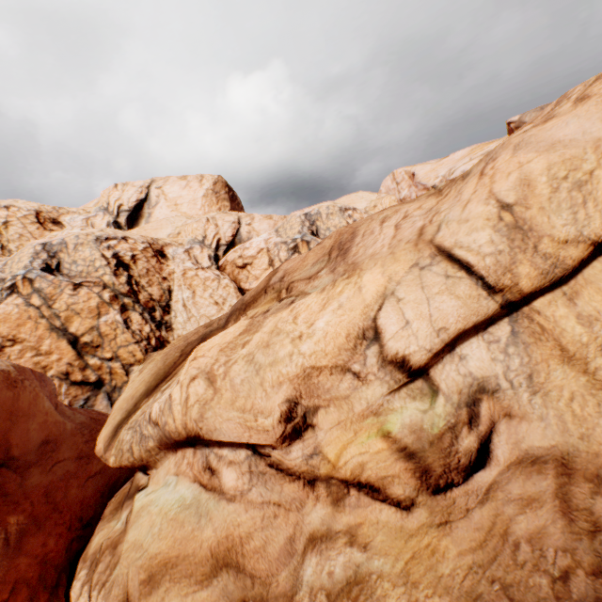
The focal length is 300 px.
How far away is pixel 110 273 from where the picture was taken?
95.0 ft

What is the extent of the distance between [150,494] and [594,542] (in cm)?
915

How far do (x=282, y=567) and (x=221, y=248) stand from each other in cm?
3821

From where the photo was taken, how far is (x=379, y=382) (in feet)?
19.4

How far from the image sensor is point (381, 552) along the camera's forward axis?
5742 millimetres

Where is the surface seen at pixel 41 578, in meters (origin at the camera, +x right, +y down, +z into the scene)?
(-7.10, 7.61, 8.24)

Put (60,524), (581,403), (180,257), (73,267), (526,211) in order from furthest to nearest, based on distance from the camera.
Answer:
1. (180,257)
2. (73,267)
3. (60,524)
4. (526,211)
5. (581,403)

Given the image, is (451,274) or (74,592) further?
(74,592)

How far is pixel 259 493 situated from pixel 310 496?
3.60ft

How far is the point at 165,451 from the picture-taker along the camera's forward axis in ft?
26.2

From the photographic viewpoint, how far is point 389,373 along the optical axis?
589cm

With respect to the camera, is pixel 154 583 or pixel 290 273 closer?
pixel 154 583

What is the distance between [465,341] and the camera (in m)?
6.30

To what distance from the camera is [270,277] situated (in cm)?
1034

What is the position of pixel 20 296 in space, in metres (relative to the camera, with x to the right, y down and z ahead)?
(-23.92, -0.36, 25.64)

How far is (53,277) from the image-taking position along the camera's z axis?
26.5 metres

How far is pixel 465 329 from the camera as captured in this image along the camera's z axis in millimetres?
5980

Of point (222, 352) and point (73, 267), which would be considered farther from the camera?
point (73, 267)

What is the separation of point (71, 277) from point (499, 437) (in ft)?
113

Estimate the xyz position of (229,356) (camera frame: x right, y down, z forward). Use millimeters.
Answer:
(-1453, 1126, 6160)

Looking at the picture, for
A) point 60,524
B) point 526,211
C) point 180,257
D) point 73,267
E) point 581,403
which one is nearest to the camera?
point 581,403

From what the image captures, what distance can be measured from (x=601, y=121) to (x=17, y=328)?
3592 cm

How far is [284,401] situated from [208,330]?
22.8 ft
